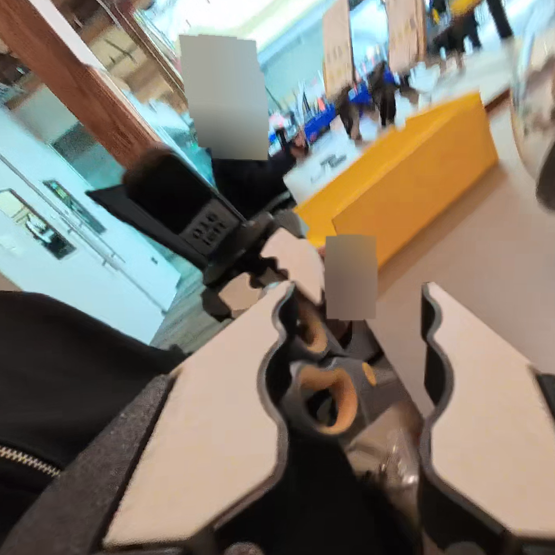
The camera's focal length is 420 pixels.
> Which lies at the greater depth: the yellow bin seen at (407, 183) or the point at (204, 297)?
yellow bin seen at (407, 183)
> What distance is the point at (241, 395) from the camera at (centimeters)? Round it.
9
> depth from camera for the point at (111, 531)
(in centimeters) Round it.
7
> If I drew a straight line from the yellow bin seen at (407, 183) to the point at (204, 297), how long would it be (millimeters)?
360
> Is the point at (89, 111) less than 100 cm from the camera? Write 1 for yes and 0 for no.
0
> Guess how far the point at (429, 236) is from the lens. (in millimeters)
561
